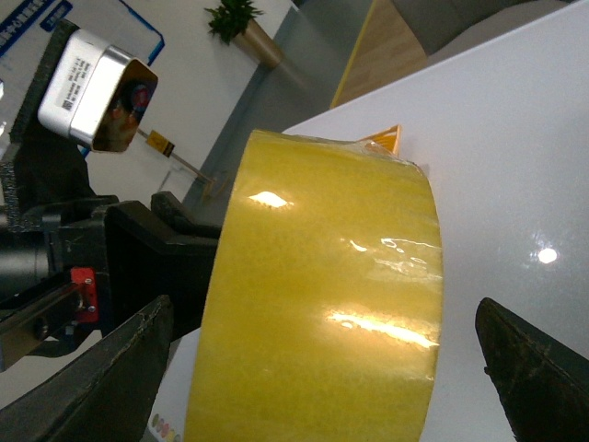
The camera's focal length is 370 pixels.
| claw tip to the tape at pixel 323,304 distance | 3 cm |
